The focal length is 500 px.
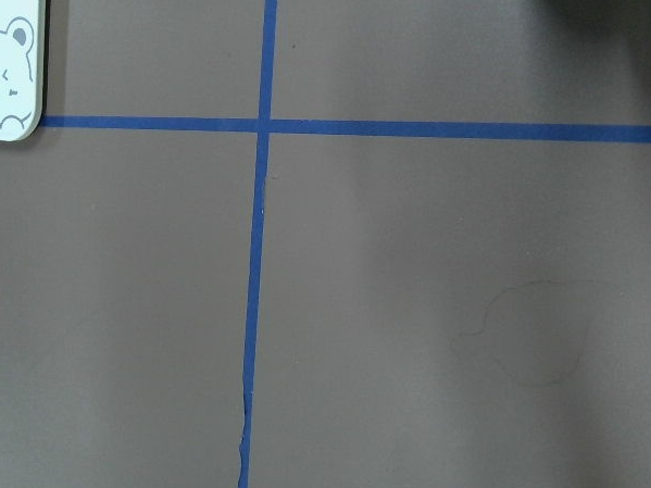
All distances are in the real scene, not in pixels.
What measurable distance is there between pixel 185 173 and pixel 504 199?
245mm

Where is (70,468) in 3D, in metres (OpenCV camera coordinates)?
(-0.247, 0.218, 0.481)

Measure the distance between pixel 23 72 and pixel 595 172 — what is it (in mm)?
477

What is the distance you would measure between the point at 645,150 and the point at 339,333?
22.7cm

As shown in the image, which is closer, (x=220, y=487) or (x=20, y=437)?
(x=220, y=487)

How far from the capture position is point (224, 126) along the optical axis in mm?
390

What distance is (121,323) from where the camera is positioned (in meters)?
0.44

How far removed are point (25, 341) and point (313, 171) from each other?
13.54 inches

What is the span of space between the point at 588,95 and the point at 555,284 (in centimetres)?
11.6

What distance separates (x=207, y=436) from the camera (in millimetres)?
420

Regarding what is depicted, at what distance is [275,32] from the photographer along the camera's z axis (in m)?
0.37

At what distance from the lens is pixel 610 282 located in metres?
0.30

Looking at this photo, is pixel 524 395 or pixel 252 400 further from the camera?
pixel 252 400

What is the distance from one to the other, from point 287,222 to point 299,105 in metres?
0.09

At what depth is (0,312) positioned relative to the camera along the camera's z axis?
498 millimetres

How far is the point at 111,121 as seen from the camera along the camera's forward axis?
1.406 ft

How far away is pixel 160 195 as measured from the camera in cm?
41.7

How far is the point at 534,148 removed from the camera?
31.4 centimetres

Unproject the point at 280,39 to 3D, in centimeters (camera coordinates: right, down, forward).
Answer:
(-3.3, -14.9, 36.8)

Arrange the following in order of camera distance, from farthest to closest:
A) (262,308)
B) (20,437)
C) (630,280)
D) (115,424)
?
(20,437) → (115,424) → (262,308) → (630,280)

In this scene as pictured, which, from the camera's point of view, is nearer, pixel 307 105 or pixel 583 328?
pixel 583 328

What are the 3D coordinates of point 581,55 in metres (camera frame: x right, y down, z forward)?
(0.153, -0.113, 0.300)

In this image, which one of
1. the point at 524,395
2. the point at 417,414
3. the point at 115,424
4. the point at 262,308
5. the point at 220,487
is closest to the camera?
the point at 524,395
